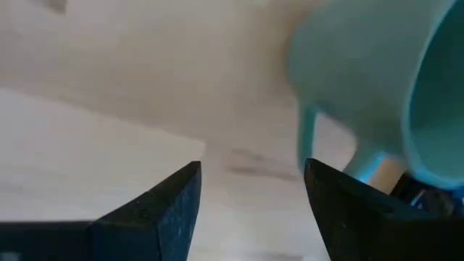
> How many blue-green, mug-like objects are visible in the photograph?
There is one such object.
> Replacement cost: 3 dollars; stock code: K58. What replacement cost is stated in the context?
3 dollars
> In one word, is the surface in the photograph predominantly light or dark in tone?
Light
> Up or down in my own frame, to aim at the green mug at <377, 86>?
up
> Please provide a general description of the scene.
The photograph is a blurry close-up of a pale surface, with a rounded, blue-green object resembling a mug on the right. Dark gripper parts extend into view along the bottom edge.
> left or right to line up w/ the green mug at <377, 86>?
right
